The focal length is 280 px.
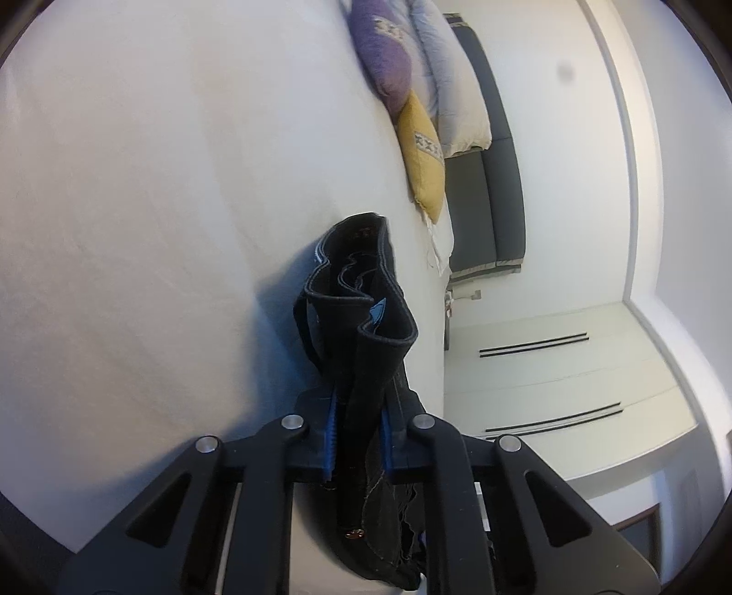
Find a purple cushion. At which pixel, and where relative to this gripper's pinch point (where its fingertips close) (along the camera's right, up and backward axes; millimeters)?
[382, 59], offset (66, 661, -416)

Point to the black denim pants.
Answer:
[366, 366]

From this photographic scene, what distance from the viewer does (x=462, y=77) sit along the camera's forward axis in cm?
99.5

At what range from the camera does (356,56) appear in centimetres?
57.8

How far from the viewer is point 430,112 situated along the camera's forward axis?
1.096 m

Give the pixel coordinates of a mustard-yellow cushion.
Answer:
[423,155]

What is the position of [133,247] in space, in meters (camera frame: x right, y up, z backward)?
(-0.097, 0.022, -0.092)

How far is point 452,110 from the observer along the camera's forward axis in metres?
1.054

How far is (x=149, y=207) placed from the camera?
10.0 cm

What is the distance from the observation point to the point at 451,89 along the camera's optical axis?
1.004m

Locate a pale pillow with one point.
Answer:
(452, 92)

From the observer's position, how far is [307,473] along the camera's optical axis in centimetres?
7.1

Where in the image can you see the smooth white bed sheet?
[160,206]

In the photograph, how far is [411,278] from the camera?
772 mm

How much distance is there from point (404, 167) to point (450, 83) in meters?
0.636

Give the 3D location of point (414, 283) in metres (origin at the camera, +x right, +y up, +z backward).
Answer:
(0.162, 0.039, -0.802)
